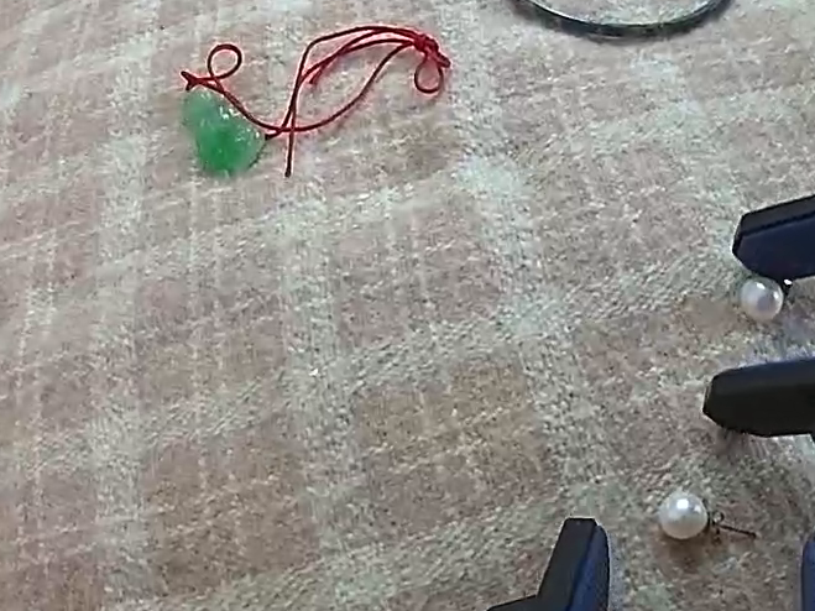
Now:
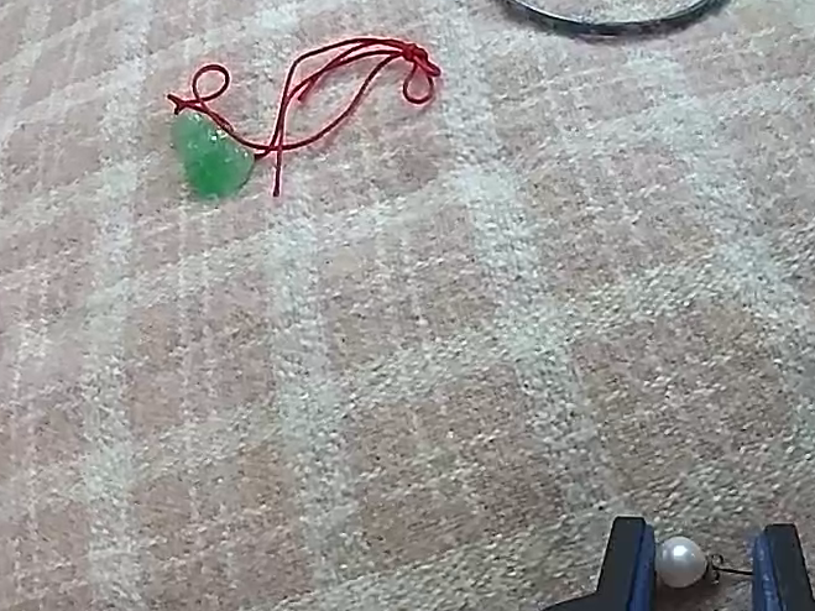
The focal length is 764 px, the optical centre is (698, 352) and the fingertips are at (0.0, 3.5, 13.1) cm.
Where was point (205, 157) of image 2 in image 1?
[216, 135]
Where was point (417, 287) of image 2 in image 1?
[425, 271]
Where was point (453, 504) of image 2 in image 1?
[456, 478]
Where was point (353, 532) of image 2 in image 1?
[359, 503]
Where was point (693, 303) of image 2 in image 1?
[686, 300]
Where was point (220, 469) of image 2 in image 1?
[229, 440]
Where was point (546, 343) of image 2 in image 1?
[547, 329]
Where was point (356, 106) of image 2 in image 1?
[367, 93]
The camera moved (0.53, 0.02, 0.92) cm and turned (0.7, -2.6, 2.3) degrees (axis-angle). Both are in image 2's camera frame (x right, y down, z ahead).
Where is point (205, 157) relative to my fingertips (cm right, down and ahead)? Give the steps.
Same point in image 1: (216, 135)
Lens distortion: large, but it mostly cancels out here
Without the rotation = (216, 135) rotated by (-0.7, 2.6, -2.3) degrees = (257, 169)
Shift in x = 257 - 205 = 52 px
Pixels from centre = 257 - 698 = -441 px
Depth = (focal length × move right - pixels from centre × move ahead) / shift = (764 × 0.53 - (-441) × 0.92) / 52 = (404.92 - (-405.72)) / 52 = 810.64 / 52 = 15.6 cm
Right of the camera ≈ -12.2 cm
Down from the camera ≈ -4.8 cm
Offset = (right, down, depth) - fingertips = (-12.2, -4.8, 15.6) - (0.0, 3.5, 13.1) = (-12.2, -8.3, 2.5) cm
Would closing now pinch that exact spot? no
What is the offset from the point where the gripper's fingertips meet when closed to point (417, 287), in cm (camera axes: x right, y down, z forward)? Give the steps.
Same point in image 1: (425, 271)
Lens distortion: small
Without the rotation = (425, 271) rotated by (-0.7, 2.6, -2.3) degrees = (461, 292)
Shift in x = 461 - 417 = 44 px
Pixels from centre = 461 - 698 = -237 px
Depth = (focal length × move right - pixels from centre × move ahead) / shift = (764 × 0.53 - (-237) × 0.92) / 44 = (404.92 - (-218.04)) / 44 = 622.96 / 44 = 14.2 cm
Right of the camera ≈ -5.5 cm
Down from the camera ≈ -1.3 cm
Offset = (right, down, depth) - fingertips = (-5.5, -1.3, 14.2) - (0.0, 3.5, 13.1) = (-5.5, -4.8, 1.1) cm
Would closing now pinch that exact spot? no
